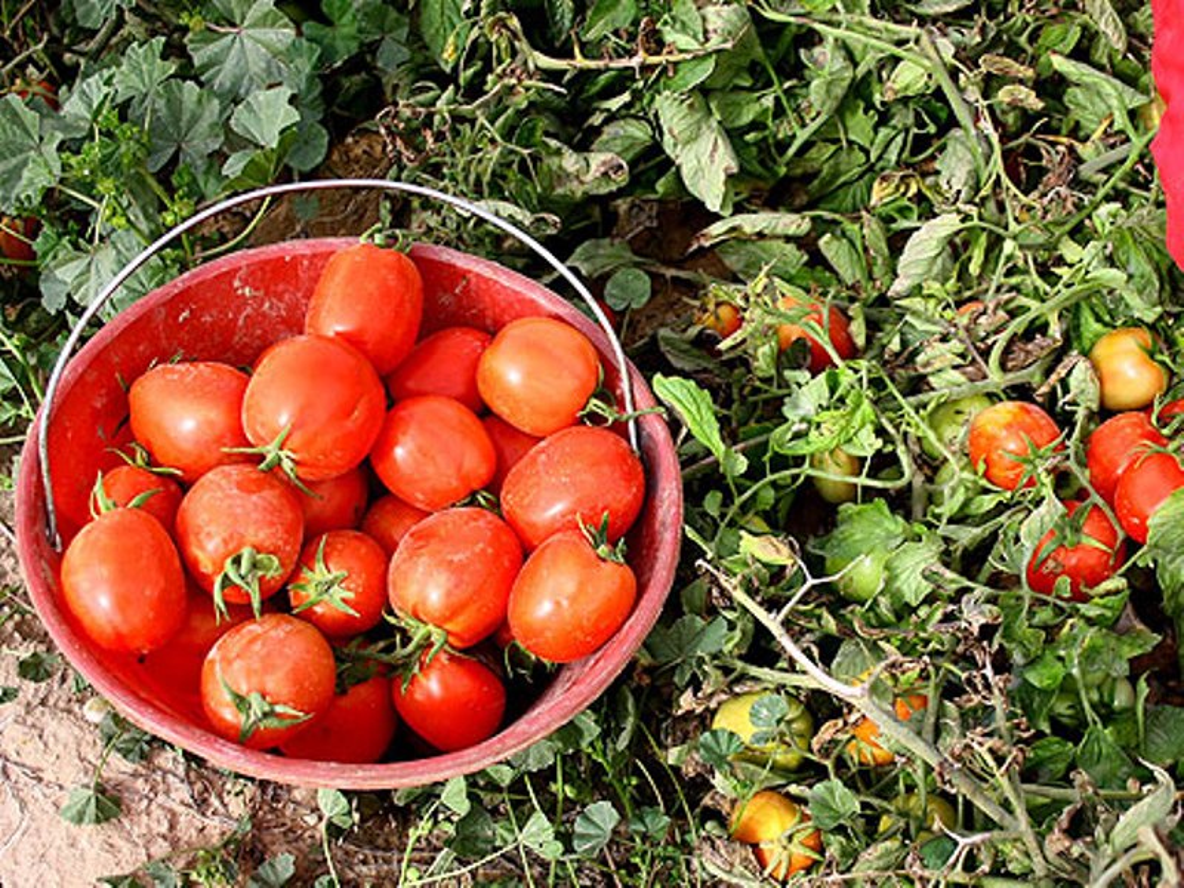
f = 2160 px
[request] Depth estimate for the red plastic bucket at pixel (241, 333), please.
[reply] Around 41.4 in
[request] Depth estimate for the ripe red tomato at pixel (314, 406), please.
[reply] Around 37.8 in
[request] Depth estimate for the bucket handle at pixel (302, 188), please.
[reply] Around 39.9 in
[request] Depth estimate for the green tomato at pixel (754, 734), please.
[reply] Around 39.4 in
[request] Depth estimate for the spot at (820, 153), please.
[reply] Around 47.7 in
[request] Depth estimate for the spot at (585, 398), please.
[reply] Around 39.8 in
